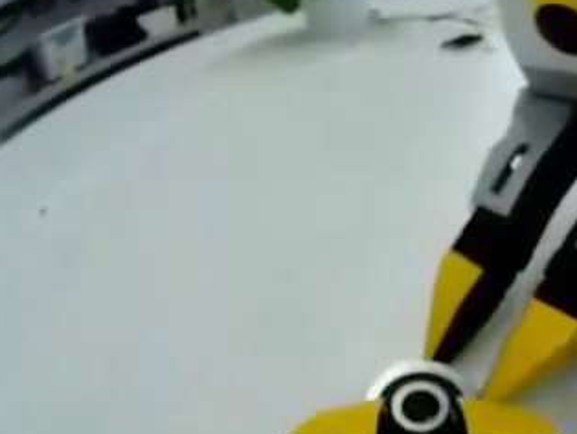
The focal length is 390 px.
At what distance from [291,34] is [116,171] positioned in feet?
2.082

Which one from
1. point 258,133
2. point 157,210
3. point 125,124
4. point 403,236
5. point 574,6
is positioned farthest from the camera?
point 125,124

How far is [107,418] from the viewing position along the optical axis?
15.9 cm

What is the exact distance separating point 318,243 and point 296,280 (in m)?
0.030

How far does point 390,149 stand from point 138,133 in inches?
12.98

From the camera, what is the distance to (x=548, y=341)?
0.100m

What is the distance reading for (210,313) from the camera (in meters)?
0.200

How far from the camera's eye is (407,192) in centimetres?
24.7

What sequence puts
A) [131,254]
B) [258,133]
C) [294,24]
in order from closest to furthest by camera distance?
1. [131,254]
2. [258,133]
3. [294,24]

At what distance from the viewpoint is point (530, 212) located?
13.4cm

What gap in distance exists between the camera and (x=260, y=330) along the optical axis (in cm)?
18.3

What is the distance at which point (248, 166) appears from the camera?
323mm

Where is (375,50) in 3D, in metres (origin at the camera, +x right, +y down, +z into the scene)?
(0.127, -0.269, 0.582)

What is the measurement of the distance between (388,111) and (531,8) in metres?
0.269

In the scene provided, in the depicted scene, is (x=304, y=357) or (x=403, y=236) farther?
(x=403, y=236)

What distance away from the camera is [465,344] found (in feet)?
0.476

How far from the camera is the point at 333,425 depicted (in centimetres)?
9.0

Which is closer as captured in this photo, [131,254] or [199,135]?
[131,254]

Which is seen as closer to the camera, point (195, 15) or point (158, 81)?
point (158, 81)

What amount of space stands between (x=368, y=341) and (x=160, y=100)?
1.771ft

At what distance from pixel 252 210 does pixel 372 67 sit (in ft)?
1.115

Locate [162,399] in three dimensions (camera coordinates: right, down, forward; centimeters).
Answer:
(-6.4, 8.1, 16.3)

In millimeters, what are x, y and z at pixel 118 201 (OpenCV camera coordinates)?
(-156, -14, 331)
